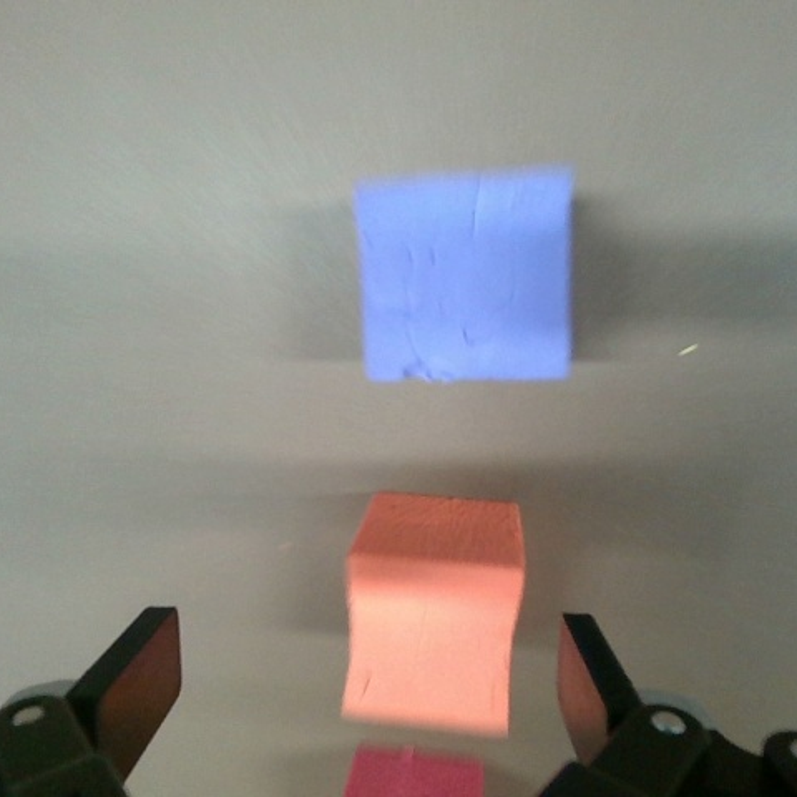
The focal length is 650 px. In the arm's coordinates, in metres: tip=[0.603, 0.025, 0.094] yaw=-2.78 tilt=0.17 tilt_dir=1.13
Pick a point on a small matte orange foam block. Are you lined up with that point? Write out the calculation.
Small matte orange foam block: pixel (432, 563)
Where the gripper would land: (397, 563)
Gap right in the picture ≈ 0.012 m
Gap up in the picture ≈ 0.000 m
Picture right, in the arm's axes = (cos(yaw), sin(yaw)) = (cos(-2.78), sin(-2.78)) = (-0.935, -0.354)
Picture up, in the arm's axes = (-sin(yaw), cos(yaw)) = (0.354, -0.935)
Move = gap right · picture right + gap up · picture up = 0.012 · (-0.935, -0.354) + 0.000 · (0.354, -0.935) = (-0.011, -0.004) m
New position = tip + move = (0.603, 0.025) + (-0.011, -0.004) = (0.592, 0.021) m
Length of the move = √((-0.011)² + (-0.004)²) = 0.012 m
Lined up (within 0.02 m)? 0.012 < 0.02, so yes
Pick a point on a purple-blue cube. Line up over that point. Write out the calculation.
Purple-blue cube: pixel (465, 253)
Where the gripper would land: (397, 563)
Gap right in the picture ≈ 0.024 m
Gap up in the picture ≈ 0.099 m
Picture right, in the arm's axes = (cos(yaw), sin(yaw)) = (cos(-2.78), sin(-2.78)) = (-0.935, -0.354)
Picture up, in the arm's axes = (-sin(yaw), cos(yaw)) = (0.354, -0.935)
Move = gap right · picture right + gap up · picture up = 0.024 · (-0.935, -0.354) + 0.099 · (0.354, -0.935) = (0.013, -0.101) m
New position = tip + move = (0.603, 0.025) + (0.013, -0.101) = (0.616, -0.076) m
Length of the move = √(0.013² + (-0.101)²) = 0.102 m
Lined up to begin with (within 0.02 m)? 0.102 ≥ 0.02, so no
